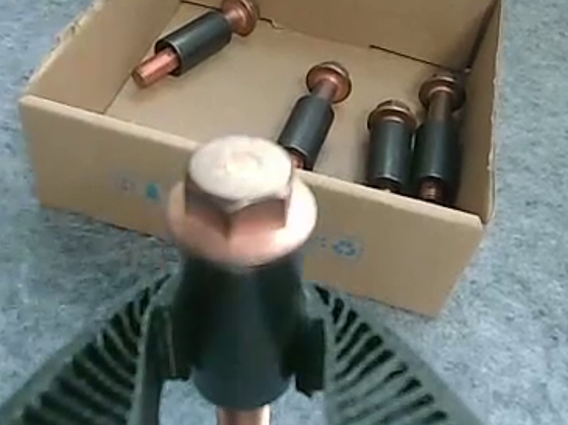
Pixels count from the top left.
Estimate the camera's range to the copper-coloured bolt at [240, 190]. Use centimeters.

8.6 cm

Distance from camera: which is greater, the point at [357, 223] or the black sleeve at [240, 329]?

the point at [357, 223]

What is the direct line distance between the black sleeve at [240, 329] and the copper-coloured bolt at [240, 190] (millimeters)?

25 mm

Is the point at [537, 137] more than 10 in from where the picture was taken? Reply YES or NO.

YES

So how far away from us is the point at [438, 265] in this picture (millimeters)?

227 mm

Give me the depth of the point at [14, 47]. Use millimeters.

320 mm

